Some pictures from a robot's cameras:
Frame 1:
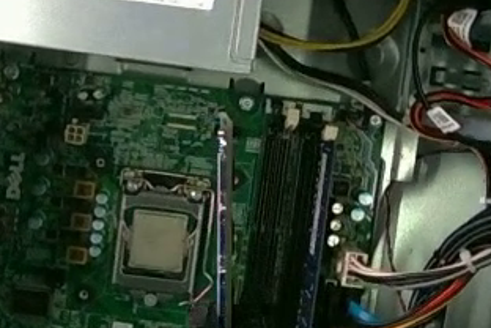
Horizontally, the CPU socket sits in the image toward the left.
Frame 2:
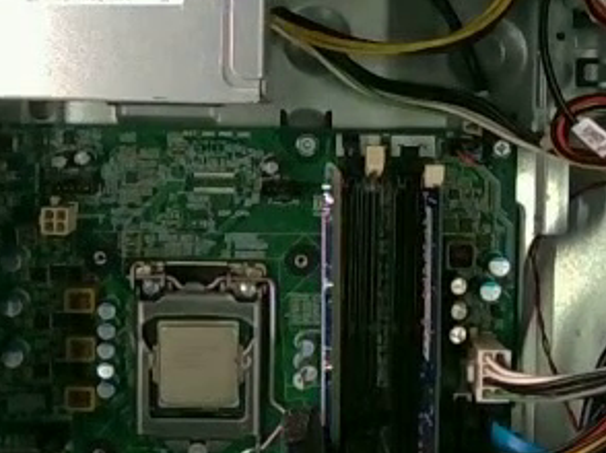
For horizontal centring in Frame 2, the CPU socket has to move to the right.
